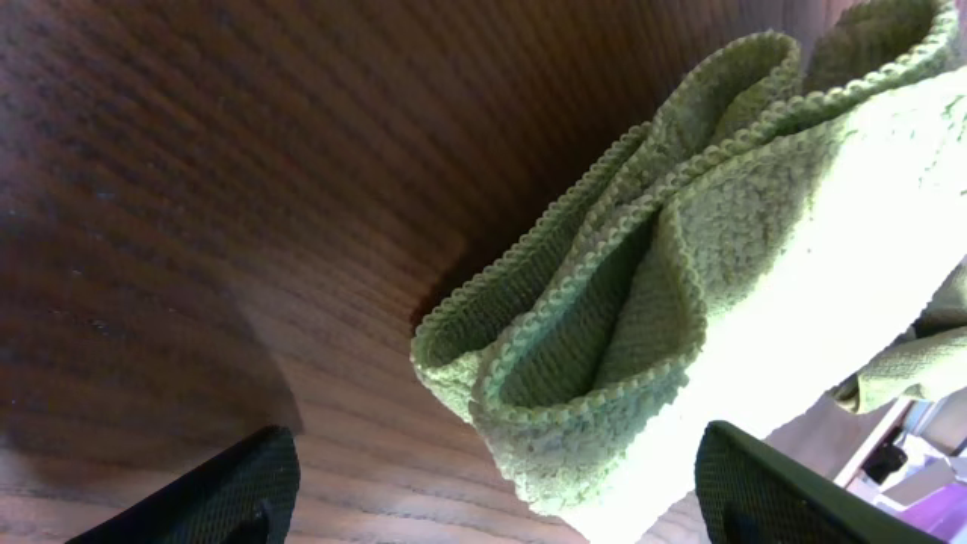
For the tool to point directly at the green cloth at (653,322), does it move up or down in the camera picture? up
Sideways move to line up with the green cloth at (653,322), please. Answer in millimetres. right 29
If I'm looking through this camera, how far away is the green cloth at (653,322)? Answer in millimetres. 84
